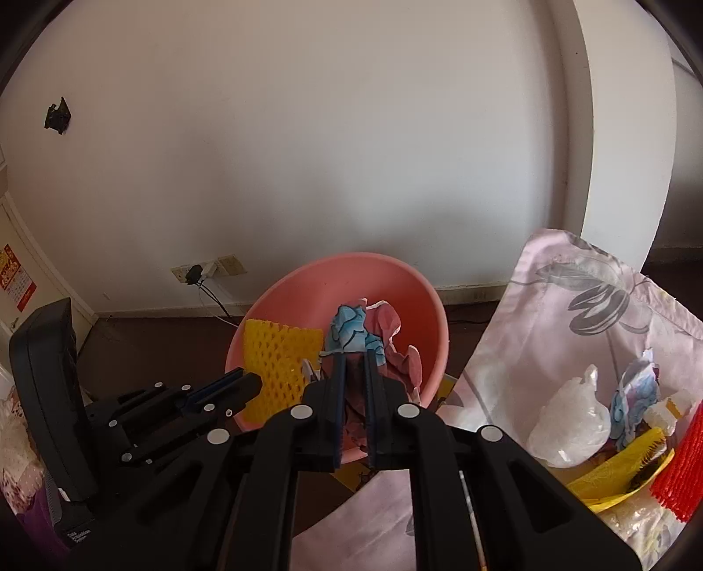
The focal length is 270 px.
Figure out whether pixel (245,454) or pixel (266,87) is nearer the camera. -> pixel (245,454)
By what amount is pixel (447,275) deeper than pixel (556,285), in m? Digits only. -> 0.535
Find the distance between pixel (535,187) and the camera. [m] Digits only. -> 0.483
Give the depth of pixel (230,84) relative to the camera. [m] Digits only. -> 0.420
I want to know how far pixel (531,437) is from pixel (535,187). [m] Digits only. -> 0.564
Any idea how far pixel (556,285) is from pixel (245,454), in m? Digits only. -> 0.289
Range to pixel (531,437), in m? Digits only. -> 0.136
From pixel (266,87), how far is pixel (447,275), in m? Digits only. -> 0.678
